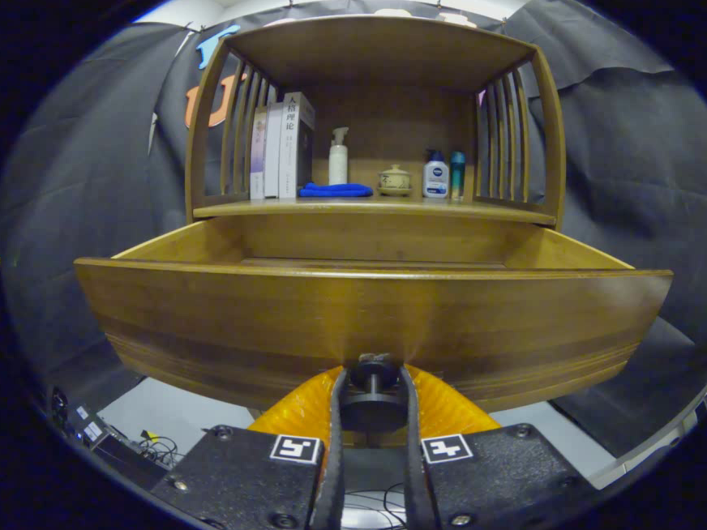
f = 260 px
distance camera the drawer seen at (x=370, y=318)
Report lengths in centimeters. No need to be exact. 13 centimeters.
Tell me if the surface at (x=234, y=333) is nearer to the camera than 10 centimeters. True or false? False.
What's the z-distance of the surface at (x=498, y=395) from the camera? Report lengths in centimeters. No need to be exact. 15 centimeters.
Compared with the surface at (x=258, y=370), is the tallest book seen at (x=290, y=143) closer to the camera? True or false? False.
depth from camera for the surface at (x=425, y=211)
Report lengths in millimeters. 309 millimeters.
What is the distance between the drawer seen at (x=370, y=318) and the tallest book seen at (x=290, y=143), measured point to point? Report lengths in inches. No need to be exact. 18 inches.
